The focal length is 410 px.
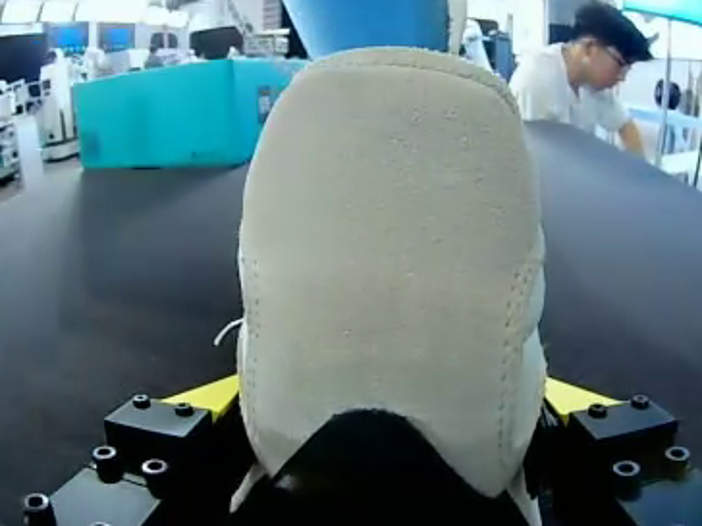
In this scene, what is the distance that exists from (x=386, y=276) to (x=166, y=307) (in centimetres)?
18.3

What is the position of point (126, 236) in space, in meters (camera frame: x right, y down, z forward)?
(-0.190, -0.018, 0.307)

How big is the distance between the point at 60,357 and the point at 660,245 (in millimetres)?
423

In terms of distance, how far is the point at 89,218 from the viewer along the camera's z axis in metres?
0.34

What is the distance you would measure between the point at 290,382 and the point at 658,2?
1.62m

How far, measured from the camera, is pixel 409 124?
0.07m

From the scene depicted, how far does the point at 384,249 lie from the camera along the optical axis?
71mm

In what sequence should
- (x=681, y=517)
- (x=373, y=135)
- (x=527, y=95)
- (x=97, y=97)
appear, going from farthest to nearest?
(x=527, y=95)
(x=97, y=97)
(x=373, y=135)
(x=681, y=517)

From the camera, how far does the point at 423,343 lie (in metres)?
0.07

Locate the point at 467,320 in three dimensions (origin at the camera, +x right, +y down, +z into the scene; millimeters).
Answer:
(21, 11, 71)

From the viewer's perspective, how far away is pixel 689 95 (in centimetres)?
237.1

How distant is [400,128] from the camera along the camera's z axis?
0.07 metres

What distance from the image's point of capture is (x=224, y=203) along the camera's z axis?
377 mm

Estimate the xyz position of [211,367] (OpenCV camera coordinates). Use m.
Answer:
(-0.063, 0.048, 0.173)

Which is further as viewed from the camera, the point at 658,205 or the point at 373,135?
the point at 658,205

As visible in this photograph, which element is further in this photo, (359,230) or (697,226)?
(697,226)

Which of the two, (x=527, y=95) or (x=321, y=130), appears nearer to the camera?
(x=321, y=130)

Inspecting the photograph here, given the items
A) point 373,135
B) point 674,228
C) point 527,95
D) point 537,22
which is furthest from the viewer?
point 537,22

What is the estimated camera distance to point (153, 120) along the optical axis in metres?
0.49

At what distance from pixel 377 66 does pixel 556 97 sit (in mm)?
1235

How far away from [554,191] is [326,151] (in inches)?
15.83

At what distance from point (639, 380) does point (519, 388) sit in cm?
12.4

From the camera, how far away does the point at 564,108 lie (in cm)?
105.8
